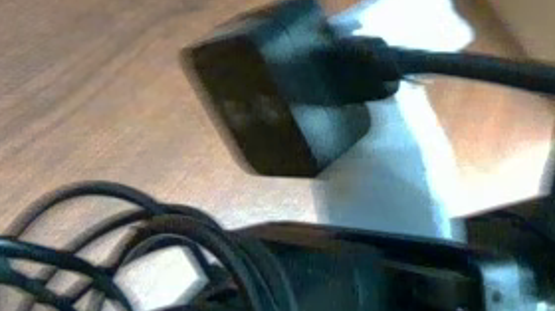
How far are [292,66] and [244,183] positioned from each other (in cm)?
28.7

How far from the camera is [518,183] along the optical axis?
2.212 ft

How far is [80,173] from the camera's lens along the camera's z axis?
14.33 inches

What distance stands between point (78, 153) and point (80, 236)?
0.168 feet

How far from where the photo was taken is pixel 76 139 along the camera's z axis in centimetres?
37.2

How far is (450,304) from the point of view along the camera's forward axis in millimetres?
142

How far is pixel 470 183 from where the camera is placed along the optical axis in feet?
2.017

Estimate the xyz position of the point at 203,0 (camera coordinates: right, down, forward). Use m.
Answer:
(-0.053, -0.111, 0.487)

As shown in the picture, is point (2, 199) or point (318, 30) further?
point (2, 199)

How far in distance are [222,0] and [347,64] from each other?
363 mm

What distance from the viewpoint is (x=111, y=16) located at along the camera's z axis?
42.9cm

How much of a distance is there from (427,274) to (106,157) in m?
0.268

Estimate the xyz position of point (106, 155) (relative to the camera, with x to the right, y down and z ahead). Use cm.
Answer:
(-9.8, 0.1, 37.8)

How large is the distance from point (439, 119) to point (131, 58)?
32.2 centimetres

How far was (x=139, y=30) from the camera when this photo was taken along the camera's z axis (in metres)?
0.438

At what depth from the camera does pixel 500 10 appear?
80.1 cm

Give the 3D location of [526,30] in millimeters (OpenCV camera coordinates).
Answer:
(307, -153, 799)

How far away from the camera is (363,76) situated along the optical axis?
15.5 centimetres
